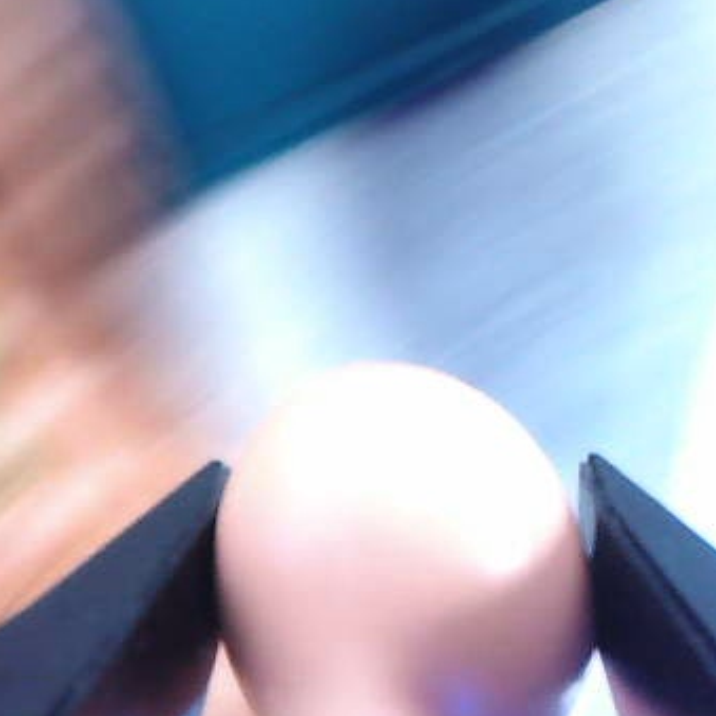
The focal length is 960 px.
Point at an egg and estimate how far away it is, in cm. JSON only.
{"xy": [404, 579], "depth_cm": 9.3}
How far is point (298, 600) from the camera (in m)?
0.095
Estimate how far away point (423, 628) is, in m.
0.092
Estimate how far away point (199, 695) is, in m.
0.107
